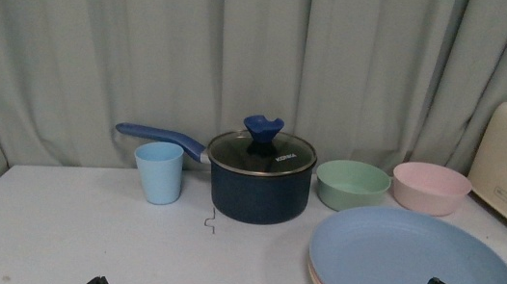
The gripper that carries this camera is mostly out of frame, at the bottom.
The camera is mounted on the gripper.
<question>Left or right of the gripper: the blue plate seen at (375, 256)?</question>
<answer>right</answer>
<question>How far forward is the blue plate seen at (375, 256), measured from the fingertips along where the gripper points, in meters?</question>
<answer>0.323 meters</answer>
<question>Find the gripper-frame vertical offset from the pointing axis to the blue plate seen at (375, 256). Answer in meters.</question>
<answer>down 0.248 meters</answer>
